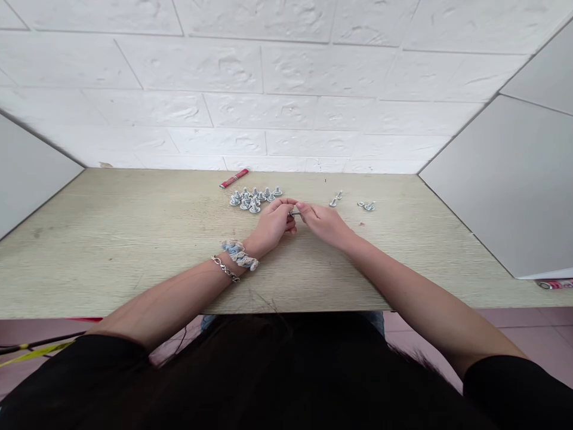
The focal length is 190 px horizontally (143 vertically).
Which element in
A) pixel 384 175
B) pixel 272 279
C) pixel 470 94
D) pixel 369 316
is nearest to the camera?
pixel 272 279

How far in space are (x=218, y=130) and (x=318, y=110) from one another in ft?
0.672

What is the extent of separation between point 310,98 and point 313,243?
33.7 centimetres

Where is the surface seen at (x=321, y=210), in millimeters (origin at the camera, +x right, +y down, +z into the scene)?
(54, -10, 297)

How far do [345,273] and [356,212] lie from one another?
0.179 meters

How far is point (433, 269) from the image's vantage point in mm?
313

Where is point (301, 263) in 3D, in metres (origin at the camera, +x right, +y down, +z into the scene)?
(0.025, 0.106, 0.309)

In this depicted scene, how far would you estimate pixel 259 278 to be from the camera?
0.288 metres

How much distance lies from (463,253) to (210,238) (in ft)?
1.504

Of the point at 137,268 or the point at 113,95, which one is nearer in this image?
the point at 137,268

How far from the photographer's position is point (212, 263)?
250mm

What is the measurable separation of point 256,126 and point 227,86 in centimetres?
9.0

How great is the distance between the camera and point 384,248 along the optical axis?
34.0cm

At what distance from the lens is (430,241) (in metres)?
0.355

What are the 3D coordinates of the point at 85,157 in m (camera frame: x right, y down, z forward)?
(-0.488, -0.184, 0.464)

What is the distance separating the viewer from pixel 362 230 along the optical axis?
14.55 inches

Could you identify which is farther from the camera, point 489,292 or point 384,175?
point 384,175

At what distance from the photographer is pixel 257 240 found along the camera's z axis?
0.273 metres

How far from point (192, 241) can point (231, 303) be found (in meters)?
0.154

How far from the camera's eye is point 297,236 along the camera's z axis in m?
0.354

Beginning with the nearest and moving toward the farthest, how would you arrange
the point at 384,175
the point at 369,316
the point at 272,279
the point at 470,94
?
the point at 272,279
the point at 470,94
the point at 369,316
the point at 384,175

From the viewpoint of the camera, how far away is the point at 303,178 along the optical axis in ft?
1.591
